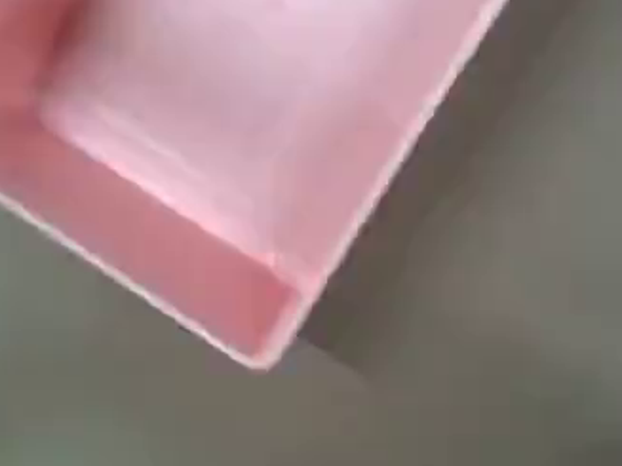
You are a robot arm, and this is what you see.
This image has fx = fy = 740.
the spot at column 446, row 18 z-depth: 41.5 cm
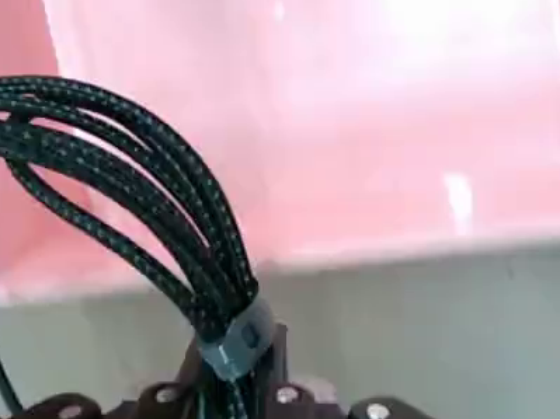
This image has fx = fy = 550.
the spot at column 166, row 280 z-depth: 13.5 cm
